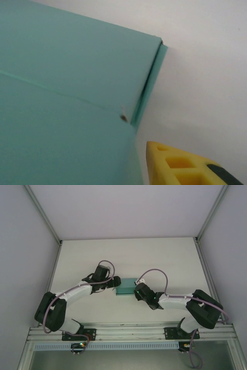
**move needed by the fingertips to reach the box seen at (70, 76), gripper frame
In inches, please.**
Head 2.0 inches to the left, 1.0 inches up and 2.3 inches forward.

